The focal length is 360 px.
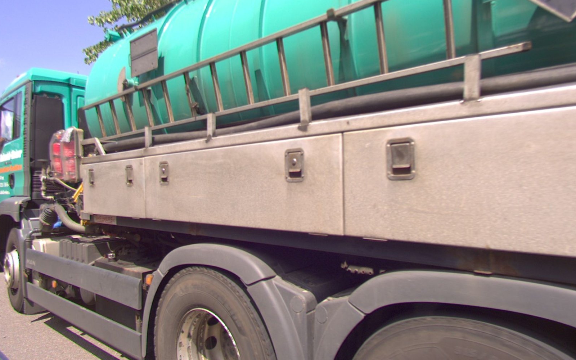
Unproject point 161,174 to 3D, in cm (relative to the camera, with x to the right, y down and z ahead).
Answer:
(-71, -3, 201)

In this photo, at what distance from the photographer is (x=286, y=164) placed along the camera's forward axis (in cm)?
177

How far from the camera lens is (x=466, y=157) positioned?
101cm

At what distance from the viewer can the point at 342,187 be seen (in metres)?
1.58

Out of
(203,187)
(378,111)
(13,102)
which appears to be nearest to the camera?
(378,111)

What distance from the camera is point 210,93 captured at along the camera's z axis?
2.50 meters

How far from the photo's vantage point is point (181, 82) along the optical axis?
98.3 inches

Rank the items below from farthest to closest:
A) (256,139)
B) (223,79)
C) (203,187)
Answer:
(223,79) → (203,187) → (256,139)

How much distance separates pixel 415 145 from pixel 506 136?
0.84ft

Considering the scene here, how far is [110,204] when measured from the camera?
9.80 feet

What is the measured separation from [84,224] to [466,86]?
392 cm

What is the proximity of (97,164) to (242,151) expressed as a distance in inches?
102

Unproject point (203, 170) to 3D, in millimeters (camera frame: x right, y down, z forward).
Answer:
(-444, -47, 1872)

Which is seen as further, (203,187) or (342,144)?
(203,187)

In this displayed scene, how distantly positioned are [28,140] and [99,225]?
127cm

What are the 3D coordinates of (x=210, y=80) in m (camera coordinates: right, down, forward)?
(-0.51, -0.64, 2.38)

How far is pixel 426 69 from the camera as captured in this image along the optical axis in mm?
1365

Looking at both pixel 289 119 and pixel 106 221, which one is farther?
pixel 106 221

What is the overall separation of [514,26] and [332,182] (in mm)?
860

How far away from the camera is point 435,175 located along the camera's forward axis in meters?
1.10

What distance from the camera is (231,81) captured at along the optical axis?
2.23 meters

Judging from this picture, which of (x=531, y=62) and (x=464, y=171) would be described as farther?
(x=531, y=62)

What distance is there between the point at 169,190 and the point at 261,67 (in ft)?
2.92
